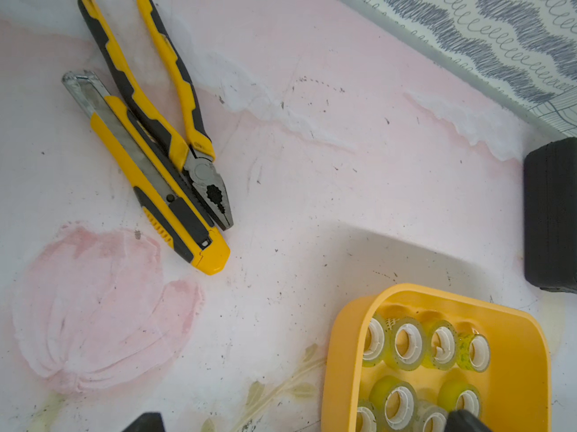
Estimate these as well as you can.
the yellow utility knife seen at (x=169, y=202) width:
1.2 in
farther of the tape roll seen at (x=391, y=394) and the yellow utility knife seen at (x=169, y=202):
the tape roll
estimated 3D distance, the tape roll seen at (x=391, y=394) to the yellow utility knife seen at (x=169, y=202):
10.2 in
